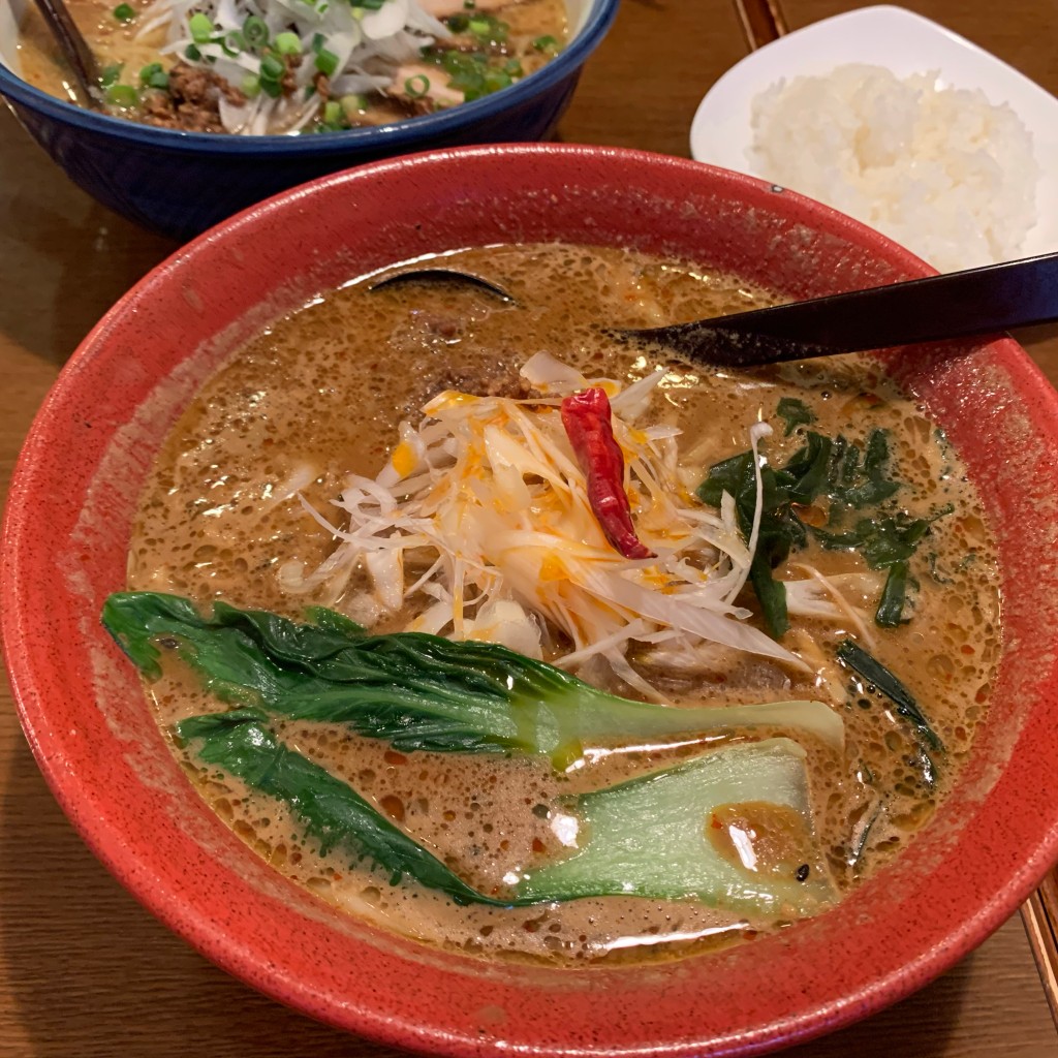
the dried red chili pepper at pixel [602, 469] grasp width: 8 mm
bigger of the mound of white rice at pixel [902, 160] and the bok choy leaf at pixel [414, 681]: the bok choy leaf
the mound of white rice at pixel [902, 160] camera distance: 406 mm
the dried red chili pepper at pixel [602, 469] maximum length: 35 mm
